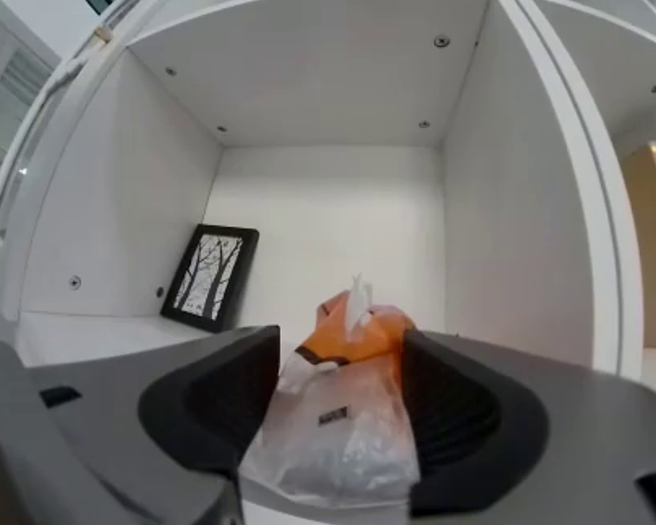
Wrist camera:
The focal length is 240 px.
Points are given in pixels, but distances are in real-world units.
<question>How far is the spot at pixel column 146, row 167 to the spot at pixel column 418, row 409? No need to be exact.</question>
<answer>35 cm.</answer>
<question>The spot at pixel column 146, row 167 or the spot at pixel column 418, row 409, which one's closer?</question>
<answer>The spot at pixel column 418, row 409.</answer>
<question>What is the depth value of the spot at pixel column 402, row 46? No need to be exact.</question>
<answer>16 cm.</answer>
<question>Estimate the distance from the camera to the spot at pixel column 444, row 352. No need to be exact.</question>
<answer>7 cm.</answer>
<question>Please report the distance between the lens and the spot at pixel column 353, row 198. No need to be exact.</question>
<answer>32 cm.</answer>
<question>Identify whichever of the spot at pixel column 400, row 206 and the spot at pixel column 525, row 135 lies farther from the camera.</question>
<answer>The spot at pixel column 400, row 206.</answer>
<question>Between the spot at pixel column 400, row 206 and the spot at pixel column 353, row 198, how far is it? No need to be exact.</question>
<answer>6 cm.</answer>
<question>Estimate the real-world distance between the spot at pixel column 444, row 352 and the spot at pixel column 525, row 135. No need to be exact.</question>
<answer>13 cm.</answer>
